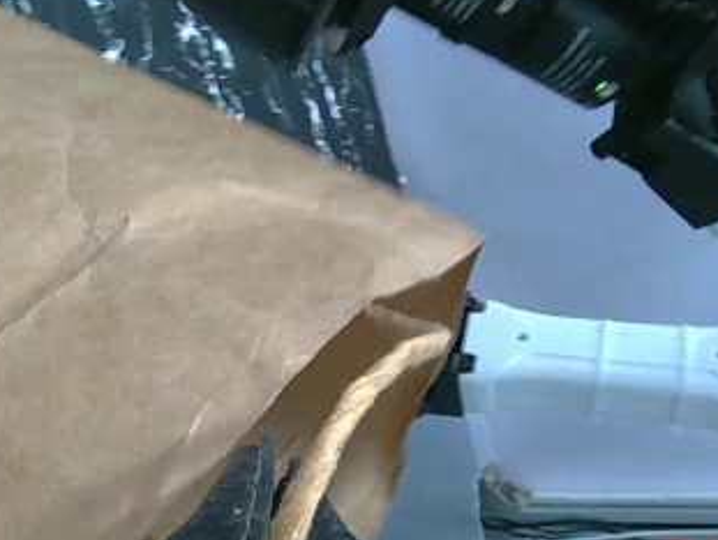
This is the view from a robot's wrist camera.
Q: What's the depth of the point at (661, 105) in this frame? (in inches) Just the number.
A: 14.3
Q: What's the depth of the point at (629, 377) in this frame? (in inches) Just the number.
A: 22.7
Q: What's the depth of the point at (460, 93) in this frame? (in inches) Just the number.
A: 34.4
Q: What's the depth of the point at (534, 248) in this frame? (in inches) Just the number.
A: 35.2
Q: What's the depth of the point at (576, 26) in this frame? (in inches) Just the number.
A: 13.7
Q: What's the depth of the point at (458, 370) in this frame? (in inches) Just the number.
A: 23.6
